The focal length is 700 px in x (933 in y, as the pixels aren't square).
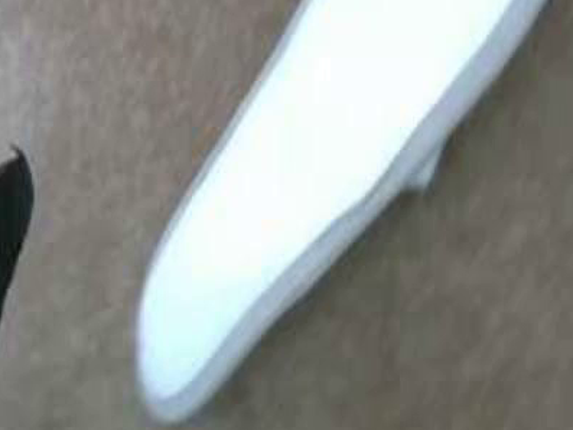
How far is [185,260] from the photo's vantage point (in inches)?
13.38

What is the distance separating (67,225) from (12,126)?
8.6 cm

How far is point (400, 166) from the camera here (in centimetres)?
28.4

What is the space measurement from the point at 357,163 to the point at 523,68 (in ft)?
0.254

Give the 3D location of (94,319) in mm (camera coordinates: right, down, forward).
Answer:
(-110, 44, 397)

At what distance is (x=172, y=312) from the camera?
341 millimetres

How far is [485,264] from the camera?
11.44 inches

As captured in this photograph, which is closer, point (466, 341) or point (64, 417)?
point (466, 341)

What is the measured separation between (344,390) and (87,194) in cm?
19.2

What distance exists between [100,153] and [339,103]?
0.603ft

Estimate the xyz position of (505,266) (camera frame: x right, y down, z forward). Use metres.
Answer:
(0.088, 0.015, 0.287)

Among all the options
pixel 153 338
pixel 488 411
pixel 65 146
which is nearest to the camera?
pixel 488 411

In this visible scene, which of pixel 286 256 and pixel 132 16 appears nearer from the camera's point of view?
pixel 286 256

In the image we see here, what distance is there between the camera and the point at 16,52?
0.481 meters

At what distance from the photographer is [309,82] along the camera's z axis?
0.306m

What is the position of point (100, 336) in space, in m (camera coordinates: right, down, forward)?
(-0.105, 0.051, 0.393)

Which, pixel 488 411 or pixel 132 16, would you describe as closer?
pixel 488 411

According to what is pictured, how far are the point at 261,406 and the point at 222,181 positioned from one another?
82 millimetres

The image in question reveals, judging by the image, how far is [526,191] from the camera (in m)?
0.287

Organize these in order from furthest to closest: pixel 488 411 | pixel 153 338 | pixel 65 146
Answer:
pixel 65 146, pixel 153 338, pixel 488 411

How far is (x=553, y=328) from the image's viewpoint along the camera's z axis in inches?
10.77

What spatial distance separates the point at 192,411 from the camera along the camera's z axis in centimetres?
35.1

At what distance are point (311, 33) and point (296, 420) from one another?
132 millimetres
